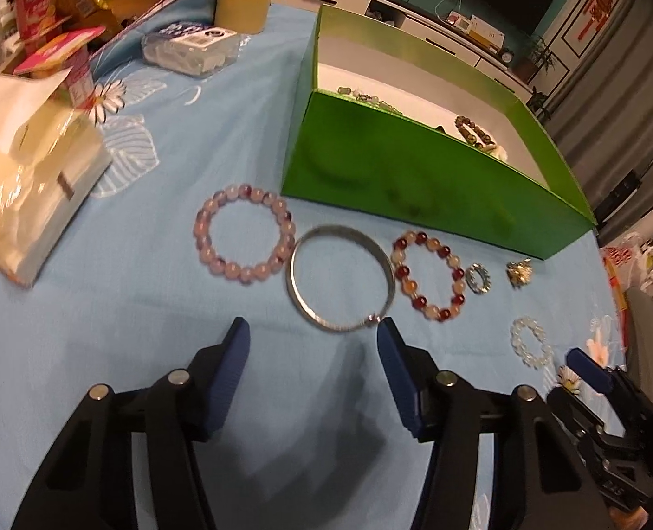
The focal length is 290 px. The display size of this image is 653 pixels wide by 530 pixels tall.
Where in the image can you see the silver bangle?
(340, 277)

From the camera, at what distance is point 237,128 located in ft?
0.58

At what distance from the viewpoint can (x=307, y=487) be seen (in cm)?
10.1

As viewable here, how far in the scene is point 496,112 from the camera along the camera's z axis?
289 mm

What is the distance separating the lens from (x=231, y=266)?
0.441 ft

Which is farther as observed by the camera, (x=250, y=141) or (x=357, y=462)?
(x=250, y=141)

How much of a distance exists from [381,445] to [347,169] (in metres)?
0.14

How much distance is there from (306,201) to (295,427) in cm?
12.4

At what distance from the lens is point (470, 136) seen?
0.27 m

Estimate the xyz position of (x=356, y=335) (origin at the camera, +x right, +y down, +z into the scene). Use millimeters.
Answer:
(15, 35, 141)

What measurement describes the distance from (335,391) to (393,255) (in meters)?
0.09

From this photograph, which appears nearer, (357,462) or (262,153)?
(357,462)

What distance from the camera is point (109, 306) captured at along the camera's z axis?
10.6 centimetres

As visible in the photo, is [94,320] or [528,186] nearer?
[94,320]

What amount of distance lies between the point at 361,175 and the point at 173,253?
0.10 m

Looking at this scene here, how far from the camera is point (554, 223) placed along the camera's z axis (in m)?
0.18

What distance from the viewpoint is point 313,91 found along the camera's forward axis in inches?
3.99

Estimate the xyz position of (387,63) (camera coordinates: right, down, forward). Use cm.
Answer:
(7.0, -21.8, 25.0)
